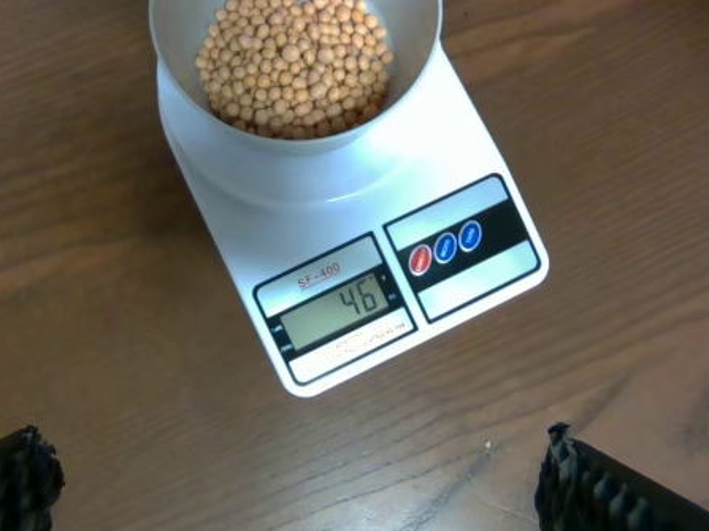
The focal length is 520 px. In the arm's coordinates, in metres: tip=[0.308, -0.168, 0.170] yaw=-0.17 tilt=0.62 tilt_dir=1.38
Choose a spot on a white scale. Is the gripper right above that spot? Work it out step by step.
White scale: at (378, 238)
Going straight down, the gripper lands at: (294, 404)
Error right in the picture ≈ 0.040 m
Error up in the picture ≈ 0.084 m
Picture right, in the arm's axes = (cos(yaw), sin(yaw)) = (cos(-0.17), sin(-0.17)) = (0.986, -0.169)
Picture up, in the arm's axes = (-sin(yaw), cos(yaw)) = (0.169, 0.986)
Move = error right * picture right + error up * picture up = 0.040 * (0.986, -0.169) + 0.084 * (0.169, 0.986) = (0.054, 0.076) m
New position = tip + move = (0.308, -0.168) + (0.054, 0.076) = (0.362, -0.092) m
Length of the move = sqrt(0.054^2 + 0.076^2) = 0.093 m
Lined up (within 0.02 m)? 0.093 >= 0.02, so no
